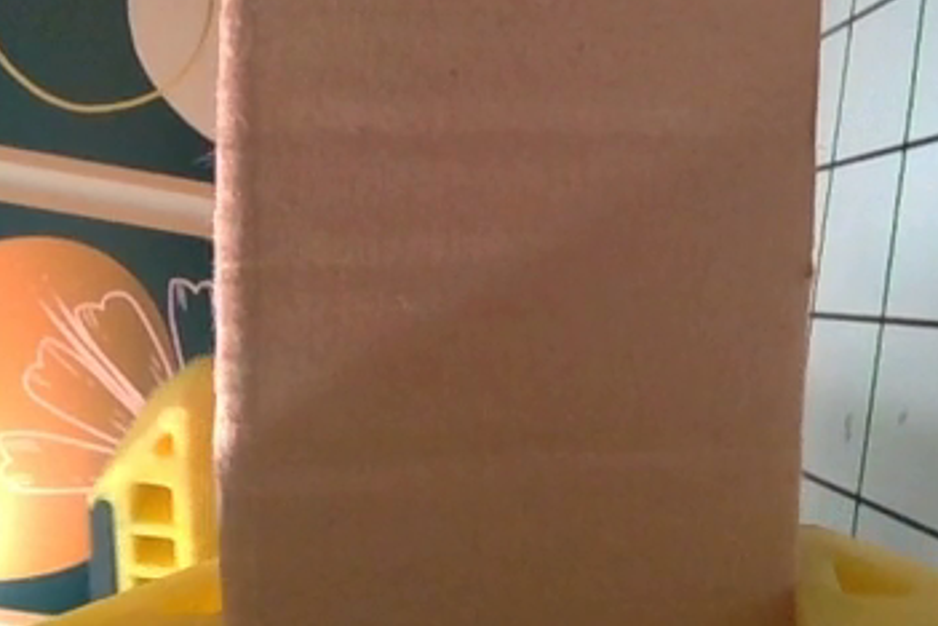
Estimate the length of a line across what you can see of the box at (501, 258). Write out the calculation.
Real size ≈ 4.0 cm
Edges: (216, 253), (807, 264)
Apparent size = √((807 − 216)² + (264 − 253)²) = 591 px
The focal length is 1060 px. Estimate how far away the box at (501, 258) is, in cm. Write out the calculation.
Depth = focal length × real size ÷ apparent size = 1060 × 4.0 ÷ 591 = 7.2 cm
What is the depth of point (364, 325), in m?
0.069
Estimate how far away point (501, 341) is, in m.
0.070
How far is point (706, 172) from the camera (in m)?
0.073
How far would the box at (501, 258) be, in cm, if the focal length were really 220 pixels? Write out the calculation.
Depth = focal length × real size ÷ apparent size = 220 × 4.0 ÷ 591 = 1.5 cm
